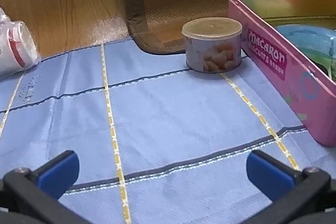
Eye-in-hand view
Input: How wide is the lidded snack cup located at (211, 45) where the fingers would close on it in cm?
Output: 7.4 cm.
